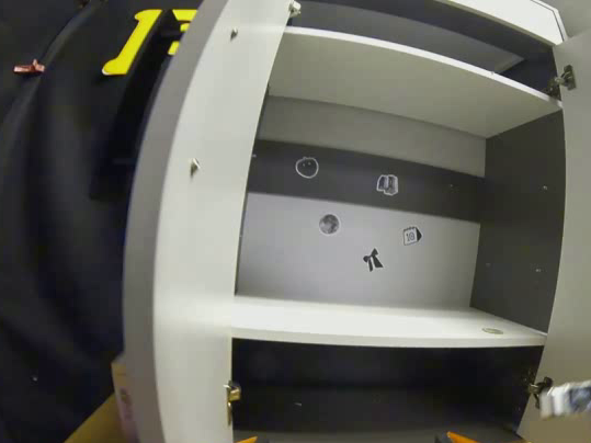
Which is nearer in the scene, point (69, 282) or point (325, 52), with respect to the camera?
point (325, 52)

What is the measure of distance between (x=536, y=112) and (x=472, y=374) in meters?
0.61

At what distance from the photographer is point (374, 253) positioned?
2.212ft

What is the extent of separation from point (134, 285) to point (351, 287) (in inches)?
22.53

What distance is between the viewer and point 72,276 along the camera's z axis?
2.560ft

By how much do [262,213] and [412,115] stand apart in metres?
0.39

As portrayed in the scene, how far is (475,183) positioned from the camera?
704mm

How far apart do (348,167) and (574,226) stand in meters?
0.43

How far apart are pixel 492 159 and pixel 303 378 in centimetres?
66.3

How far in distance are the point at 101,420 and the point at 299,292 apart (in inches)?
20.92

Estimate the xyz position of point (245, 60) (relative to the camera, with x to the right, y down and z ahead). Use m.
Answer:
(-0.043, -0.142, 0.245)

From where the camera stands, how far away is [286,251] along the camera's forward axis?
663 mm

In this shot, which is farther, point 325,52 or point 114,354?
point 114,354

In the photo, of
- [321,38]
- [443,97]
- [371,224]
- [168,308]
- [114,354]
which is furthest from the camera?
[114,354]

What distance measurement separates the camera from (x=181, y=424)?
0.16 metres

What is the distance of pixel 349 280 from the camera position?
0.67 metres

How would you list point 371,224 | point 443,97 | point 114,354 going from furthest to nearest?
point 114,354 → point 371,224 → point 443,97

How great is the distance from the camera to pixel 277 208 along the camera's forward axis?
0.67m

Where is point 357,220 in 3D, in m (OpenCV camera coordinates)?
(0.121, -0.002, 0.677)

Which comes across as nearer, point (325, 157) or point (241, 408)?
point (241, 408)

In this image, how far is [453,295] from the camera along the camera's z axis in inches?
26.68

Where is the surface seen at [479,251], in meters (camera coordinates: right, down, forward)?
(0.396, 0.064, 0.681)

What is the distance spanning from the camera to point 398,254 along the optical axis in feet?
2.22
